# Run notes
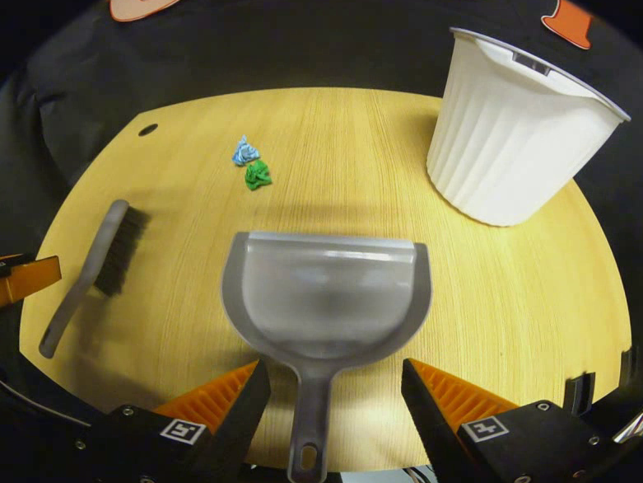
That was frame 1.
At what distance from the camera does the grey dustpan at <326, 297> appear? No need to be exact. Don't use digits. Twenty-four centimetres.
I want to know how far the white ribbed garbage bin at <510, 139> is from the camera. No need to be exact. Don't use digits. Seventeen centimetres.
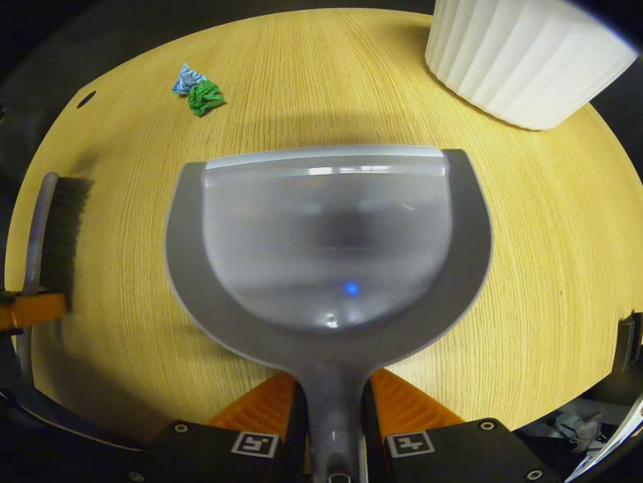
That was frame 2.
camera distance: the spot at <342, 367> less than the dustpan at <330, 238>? Yes.
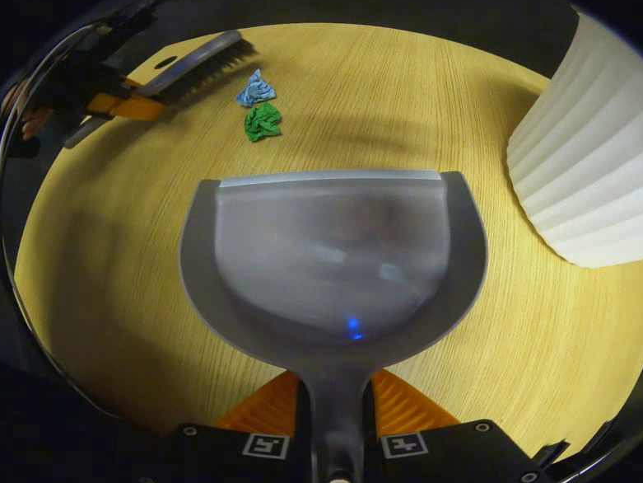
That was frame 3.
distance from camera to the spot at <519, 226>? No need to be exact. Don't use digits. Seventeen centimetres.
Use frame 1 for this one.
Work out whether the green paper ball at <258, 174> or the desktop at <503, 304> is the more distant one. The green paper ball.
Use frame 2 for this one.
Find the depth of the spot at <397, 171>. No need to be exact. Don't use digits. Sixteen centimetres.
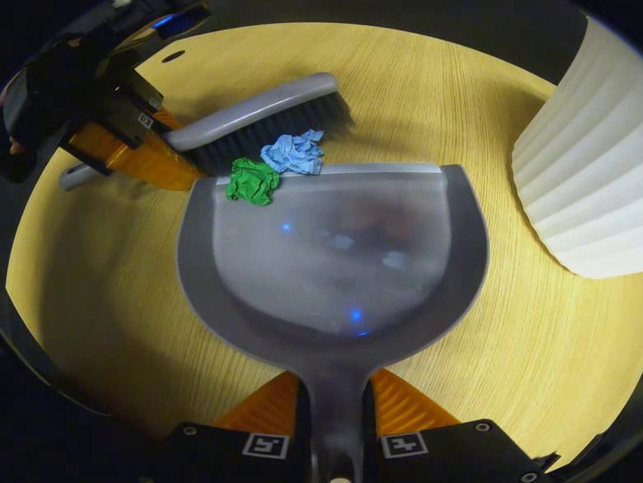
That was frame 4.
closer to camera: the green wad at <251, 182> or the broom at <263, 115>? The broom.
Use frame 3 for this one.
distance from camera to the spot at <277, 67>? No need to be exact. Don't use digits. Twenty-seven centimetres.
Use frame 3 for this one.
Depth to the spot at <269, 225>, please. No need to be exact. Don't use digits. Eighteen centimetres.
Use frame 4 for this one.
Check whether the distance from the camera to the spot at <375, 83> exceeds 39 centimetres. No.
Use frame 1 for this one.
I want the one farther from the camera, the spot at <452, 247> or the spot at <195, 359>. The spot at <452, 247>.
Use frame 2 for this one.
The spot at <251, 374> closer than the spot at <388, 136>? Yes.
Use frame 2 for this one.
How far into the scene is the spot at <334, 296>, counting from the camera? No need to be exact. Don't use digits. Fifteen centimetres.
